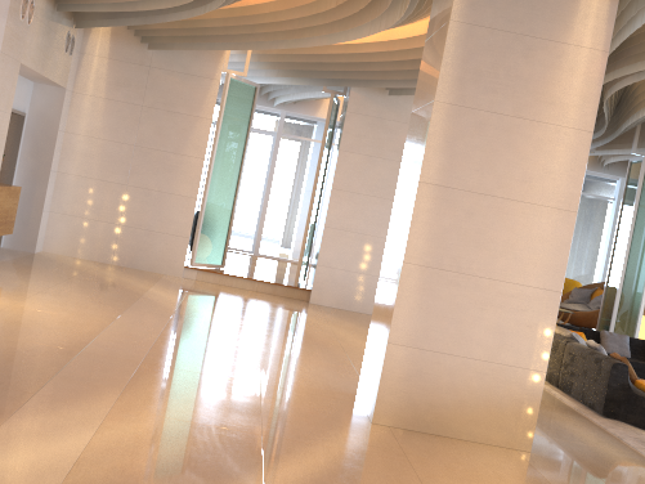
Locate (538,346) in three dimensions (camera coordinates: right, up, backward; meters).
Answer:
(1.66, -0.80, -8.79)

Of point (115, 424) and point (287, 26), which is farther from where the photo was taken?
point (287, 26)

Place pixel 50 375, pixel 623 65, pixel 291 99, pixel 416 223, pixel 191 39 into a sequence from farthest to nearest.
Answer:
1. pixel 291 99
2. pixel 191 39
3. pixel 623 65
4. pixel 416 223
5. pixel 50 375

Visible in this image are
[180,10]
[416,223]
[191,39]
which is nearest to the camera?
[416,223]

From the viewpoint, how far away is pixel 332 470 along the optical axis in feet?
22.7

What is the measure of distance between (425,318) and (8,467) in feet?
12.9

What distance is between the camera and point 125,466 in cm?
605

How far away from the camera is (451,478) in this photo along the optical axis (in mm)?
7341

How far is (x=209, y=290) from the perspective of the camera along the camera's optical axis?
17.2 metres

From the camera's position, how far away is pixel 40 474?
559 cm

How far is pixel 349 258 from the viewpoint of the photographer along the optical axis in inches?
721

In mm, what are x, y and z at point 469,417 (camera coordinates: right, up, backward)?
(1121, -1341, -8773)

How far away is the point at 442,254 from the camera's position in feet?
28.6

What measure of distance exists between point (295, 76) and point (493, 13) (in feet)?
34.3

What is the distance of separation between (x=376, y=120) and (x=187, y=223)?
347 centimetres

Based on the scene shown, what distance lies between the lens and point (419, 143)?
356 inches

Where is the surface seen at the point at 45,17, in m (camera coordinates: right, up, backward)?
(-3.68, 2.99, -15.07)

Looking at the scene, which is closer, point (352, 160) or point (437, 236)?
point (437, 236)

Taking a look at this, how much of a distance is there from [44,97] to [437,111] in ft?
34.1

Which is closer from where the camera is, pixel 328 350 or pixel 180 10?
pixel 328 350

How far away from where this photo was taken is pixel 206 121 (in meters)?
18.4

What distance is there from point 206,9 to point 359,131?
554cm

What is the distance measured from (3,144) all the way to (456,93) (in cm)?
734
